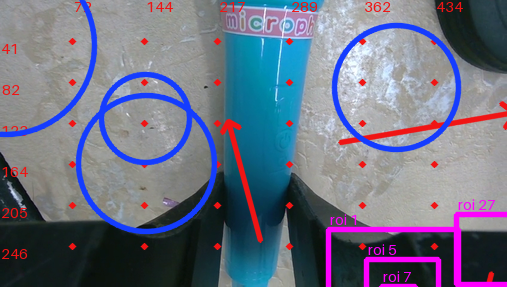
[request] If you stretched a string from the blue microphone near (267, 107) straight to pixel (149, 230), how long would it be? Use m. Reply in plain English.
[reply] The estimated distance from pixel (149, 230) to the blue microphone near (267, 107) is 0.059 m.
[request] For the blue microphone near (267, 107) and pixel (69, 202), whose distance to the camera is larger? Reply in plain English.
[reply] Ranking the blue microphone near (267, 107) and pixel (69, 202) by depth, the farther comes out as pixel (69, 202).
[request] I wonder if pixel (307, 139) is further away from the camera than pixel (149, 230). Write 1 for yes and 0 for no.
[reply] 1
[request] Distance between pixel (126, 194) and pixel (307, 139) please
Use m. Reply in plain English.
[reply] The distance separating pixel (126, 194) and pixel (307, 139) is roughly 0.111 m.
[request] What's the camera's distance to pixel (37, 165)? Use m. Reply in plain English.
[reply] In camera coordinates, pixel (37, 165) has a depth of 0.140 m.
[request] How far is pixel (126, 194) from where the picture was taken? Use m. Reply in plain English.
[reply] Along the camera's viewing axis, pixel (126, 194) is 0.152 m out.
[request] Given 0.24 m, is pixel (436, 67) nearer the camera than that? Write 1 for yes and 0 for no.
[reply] 1
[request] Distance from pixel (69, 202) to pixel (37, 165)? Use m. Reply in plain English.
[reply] A straight line from pixel (37, 165) to pixel (69, 202) would be 0.027 m long.
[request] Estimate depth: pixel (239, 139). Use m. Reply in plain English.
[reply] From the viewpoint of this photo, pixel (239, 139) is 0.109 m away.
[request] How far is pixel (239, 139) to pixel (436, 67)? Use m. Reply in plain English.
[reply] Pixel (436, 67) lies at a distance from pixel (239, 139) of about 0.112 m.
